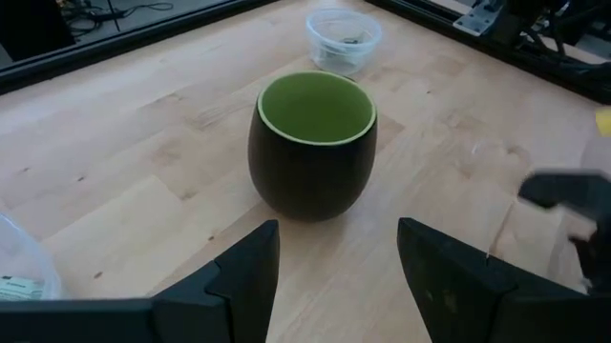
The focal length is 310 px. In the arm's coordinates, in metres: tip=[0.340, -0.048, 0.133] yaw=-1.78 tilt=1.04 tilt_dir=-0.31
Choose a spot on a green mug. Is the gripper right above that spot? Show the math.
Green mug: at (312, 99)
Going straight down, the gripper lands at: (289, 326)
Offset right in the picture ≈ 0.004 m
Offset up in the picture ≈ 0.155 m
Picture right, in the arm's axes = (cos(yaw), sin(yaw)) = (cos(-1.78), sin(-1.78)) = (-0.208, -0.978)
Picture up, in the arm's axes = (-sin(yaw), cos(yaw)) = (0.978, -0.208)
Move = offset right × picture right + offset up × picture up = 0.004 × (-0.208, -0.978) + 0.155 × (0.978, -0.208) = (0.151, -0.036) m
New position = tip + move = (0.340, -0.048) + (0.151, -0.036) = (0.491, -0.084) m
Length of the move = √(0.151² + (-0.036)²) = 0.155 m
Lined up (within 0.02 m)? 0.155 ≥ 0.02, so no
